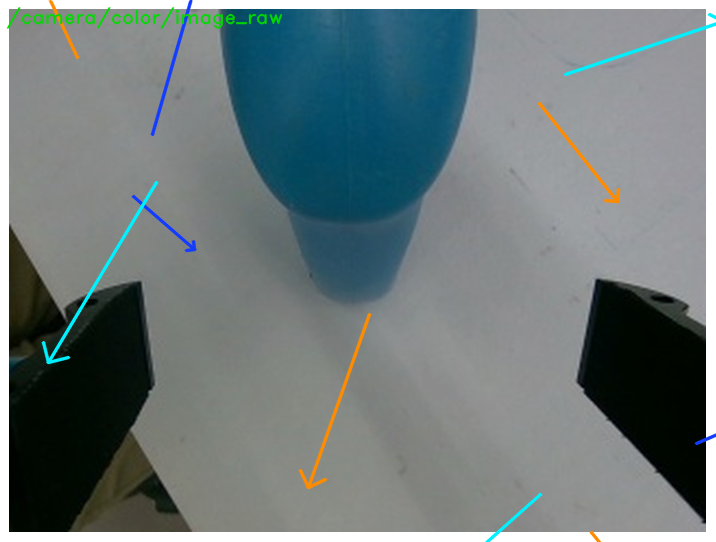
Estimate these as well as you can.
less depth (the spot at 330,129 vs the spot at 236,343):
The spot at 330,129.
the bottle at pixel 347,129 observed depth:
8.8 centimeters.
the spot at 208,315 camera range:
23.8 centimeters.
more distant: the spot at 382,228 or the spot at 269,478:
The spot at 269,478.
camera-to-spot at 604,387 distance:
9.7 centimeters.
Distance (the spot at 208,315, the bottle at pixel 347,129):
17.5 centimeters.
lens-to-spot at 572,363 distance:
23.5 centimeters.
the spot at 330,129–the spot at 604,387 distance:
7.3 centimeters.
